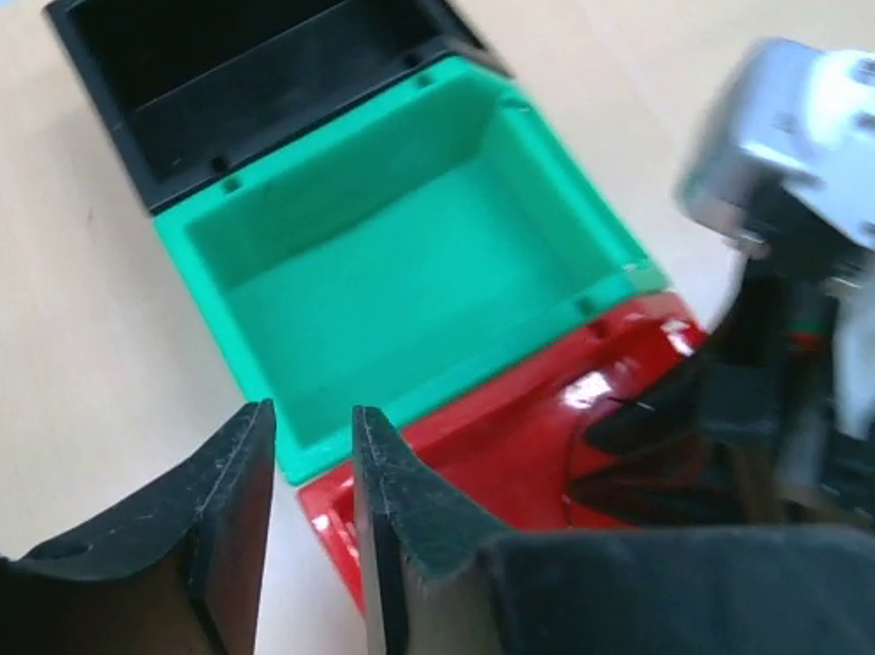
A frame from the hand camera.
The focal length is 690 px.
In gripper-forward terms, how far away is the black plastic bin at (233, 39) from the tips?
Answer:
Projected onto the approach axis, the distance from the fingertips to the black plastic bin at (233, 39) comes to 27.8cm.
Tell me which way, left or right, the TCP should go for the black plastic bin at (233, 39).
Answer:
In this image, the black plastic bin at (233, 39) sits on the gripper's left.
